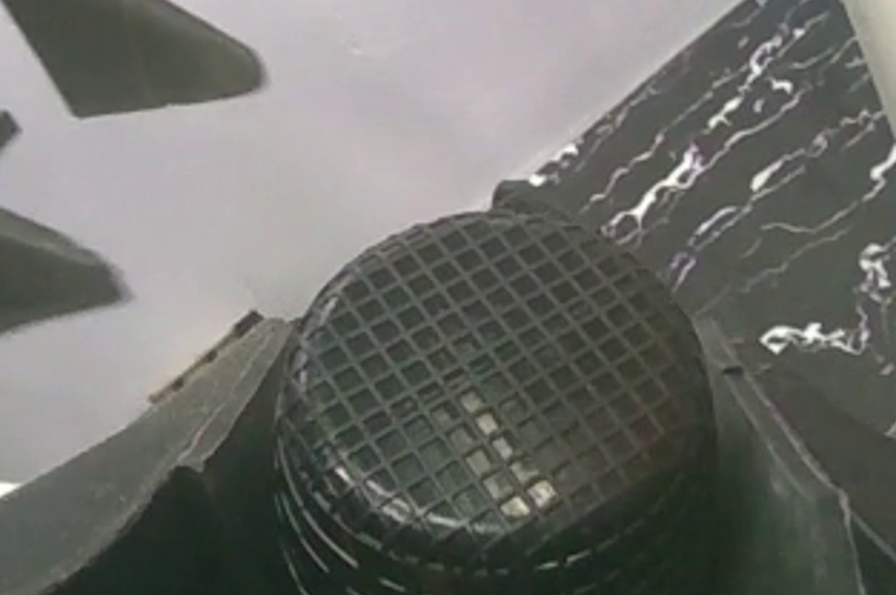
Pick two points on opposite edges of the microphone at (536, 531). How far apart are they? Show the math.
True size ≈ 4.0 cm
Endpoints: (282, 539), (717, 527)
Apparent size = √((717 - 282)² + (539 - 527)²) = 435 px
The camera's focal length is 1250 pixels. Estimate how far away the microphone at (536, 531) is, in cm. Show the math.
Distance = focal length × true size / apparent size = 1250 × 4.0 / 435 = 11.5 cm
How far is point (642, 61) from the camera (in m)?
0.889
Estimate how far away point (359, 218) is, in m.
0.889
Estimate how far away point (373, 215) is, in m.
0.894
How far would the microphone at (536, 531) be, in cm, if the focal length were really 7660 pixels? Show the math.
Distance = focal length × true size / apparent size = 7660 × 4.0 / 435 = 70.4 cm
